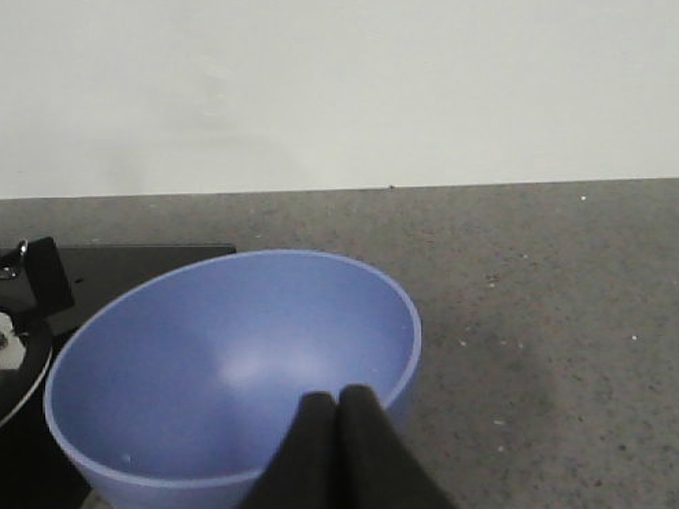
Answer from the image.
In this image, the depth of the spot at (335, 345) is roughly 32.9cm.
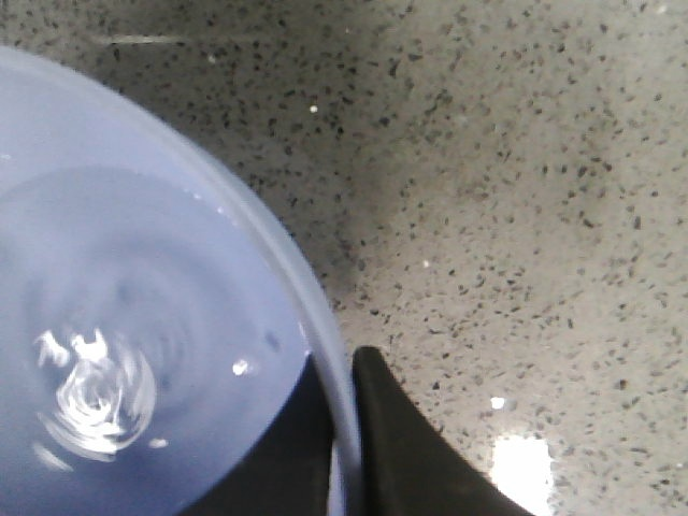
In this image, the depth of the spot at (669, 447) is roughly 15.2cm.
